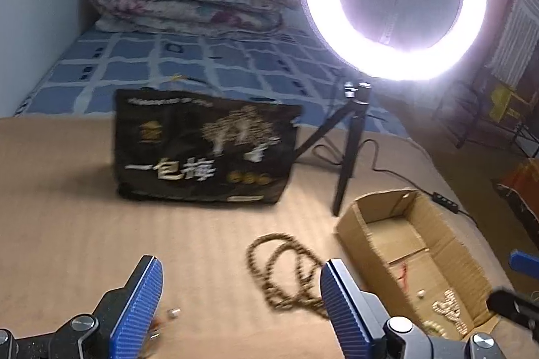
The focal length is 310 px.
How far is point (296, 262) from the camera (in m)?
0.383
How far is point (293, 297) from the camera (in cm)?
33.6
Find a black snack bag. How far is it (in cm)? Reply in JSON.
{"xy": [183, 145], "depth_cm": 38.0}
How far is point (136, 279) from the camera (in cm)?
9.5
